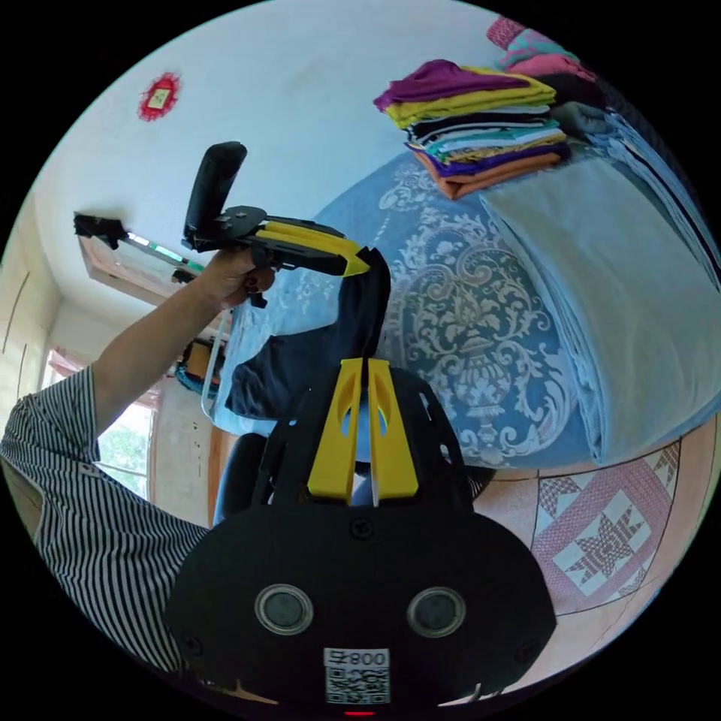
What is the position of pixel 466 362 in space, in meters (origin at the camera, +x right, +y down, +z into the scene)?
(0.161, -0.009, 0.307)

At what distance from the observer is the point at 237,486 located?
53.4 centimetres

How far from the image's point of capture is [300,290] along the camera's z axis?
78.9 centimetres

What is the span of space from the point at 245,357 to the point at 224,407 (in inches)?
13.04

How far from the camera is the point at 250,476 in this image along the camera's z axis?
1.897 feet

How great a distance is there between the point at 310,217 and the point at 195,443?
349.1 centimetres

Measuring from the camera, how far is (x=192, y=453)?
2506 mm

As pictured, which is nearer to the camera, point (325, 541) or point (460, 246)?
point (325, 541)

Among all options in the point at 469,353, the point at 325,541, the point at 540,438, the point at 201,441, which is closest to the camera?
the point at 325,541

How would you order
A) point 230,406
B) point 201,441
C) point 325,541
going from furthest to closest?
1. point 201,441
2. point 230,406
3. point 325,541

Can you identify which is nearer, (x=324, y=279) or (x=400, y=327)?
(x=400, y=327)

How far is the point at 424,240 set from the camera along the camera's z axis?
1.431 feet

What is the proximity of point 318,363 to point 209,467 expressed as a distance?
3.520m

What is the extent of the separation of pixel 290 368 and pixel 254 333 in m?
0.517

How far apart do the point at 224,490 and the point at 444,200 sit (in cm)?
105.7

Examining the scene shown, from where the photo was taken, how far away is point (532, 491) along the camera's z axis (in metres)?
0.593

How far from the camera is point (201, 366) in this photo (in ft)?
7.651

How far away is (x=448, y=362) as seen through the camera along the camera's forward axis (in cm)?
32.8

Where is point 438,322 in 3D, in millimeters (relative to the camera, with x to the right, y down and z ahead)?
(134, -83, 363)

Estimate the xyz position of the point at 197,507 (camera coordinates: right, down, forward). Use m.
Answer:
(-2.647, 2.214, 2.286)

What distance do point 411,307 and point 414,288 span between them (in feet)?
0.158

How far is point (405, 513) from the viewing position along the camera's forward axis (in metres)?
0.049
